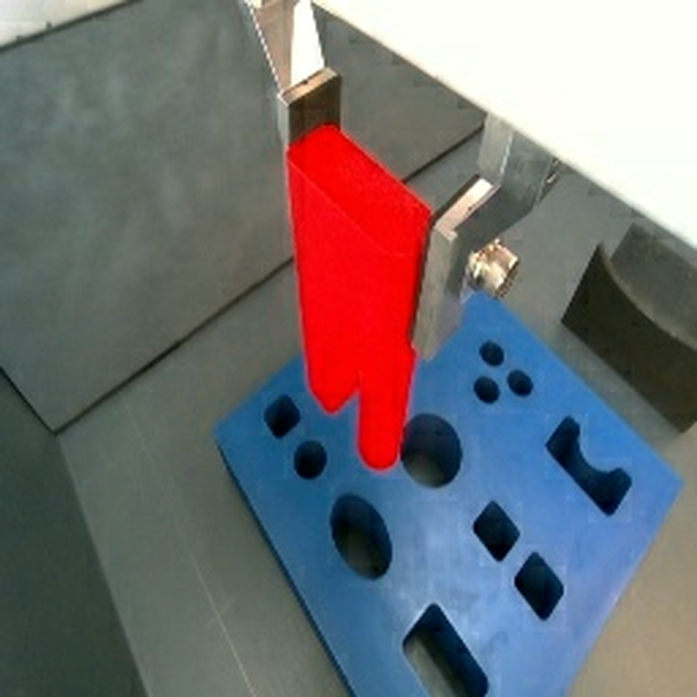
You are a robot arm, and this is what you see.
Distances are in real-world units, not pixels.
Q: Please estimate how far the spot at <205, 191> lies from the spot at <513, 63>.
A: 36.6cm
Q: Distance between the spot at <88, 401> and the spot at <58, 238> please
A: 10.3cm
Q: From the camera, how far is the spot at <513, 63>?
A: 6.8cm
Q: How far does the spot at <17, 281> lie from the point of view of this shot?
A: 33.1cm
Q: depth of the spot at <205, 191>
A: 39.2cm
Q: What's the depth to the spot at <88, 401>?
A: 36.0cm
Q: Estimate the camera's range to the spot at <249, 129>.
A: 40.7cm
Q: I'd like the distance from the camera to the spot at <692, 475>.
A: 33.6cm
